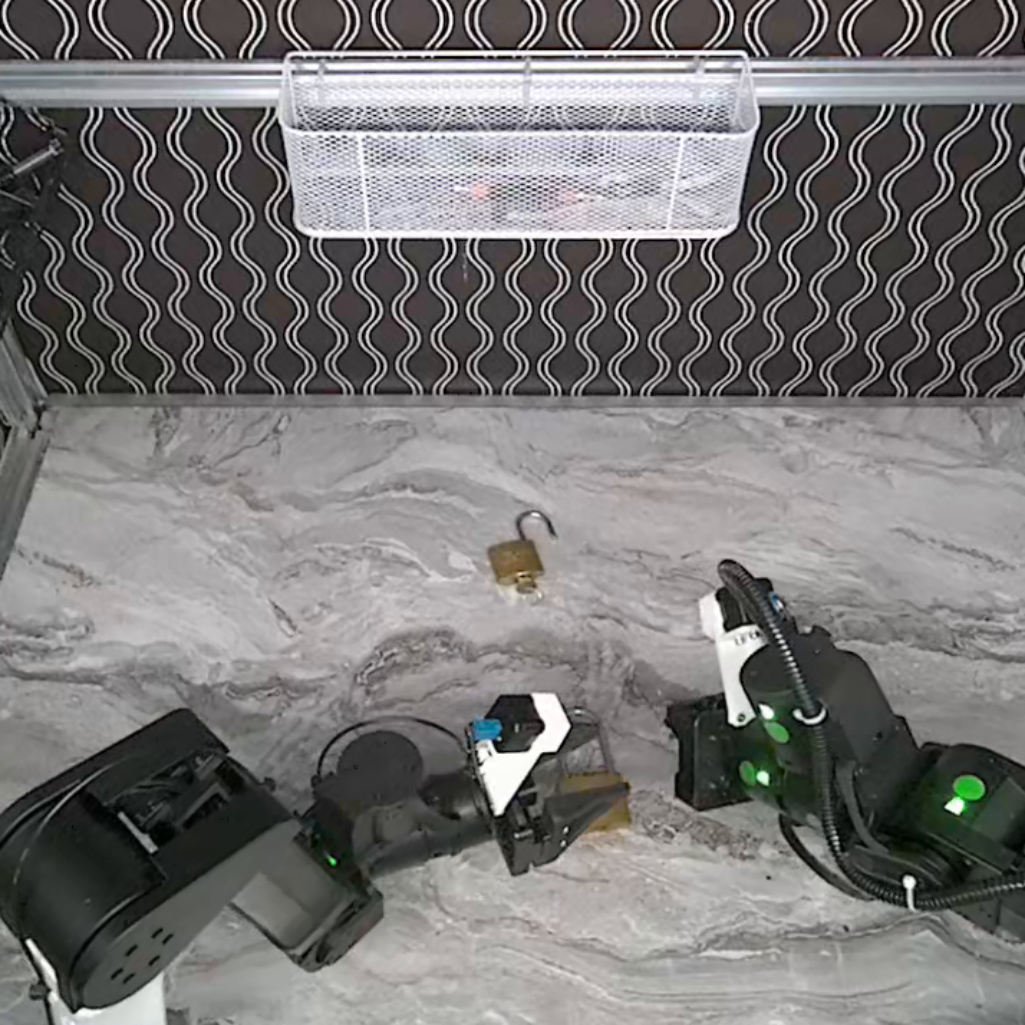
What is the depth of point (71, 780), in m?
0.52
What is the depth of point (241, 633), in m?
1.04
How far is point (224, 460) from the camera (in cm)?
117.7
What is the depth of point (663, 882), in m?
0.89
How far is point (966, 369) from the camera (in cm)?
123.8
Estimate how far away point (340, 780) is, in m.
0.70
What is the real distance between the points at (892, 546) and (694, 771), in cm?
51.7
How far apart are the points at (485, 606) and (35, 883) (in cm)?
60.9
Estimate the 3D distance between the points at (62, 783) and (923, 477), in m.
0.96
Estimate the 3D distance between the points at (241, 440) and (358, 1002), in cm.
61.4
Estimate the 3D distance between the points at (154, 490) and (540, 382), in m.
0.45
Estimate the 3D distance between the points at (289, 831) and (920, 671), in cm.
70.3
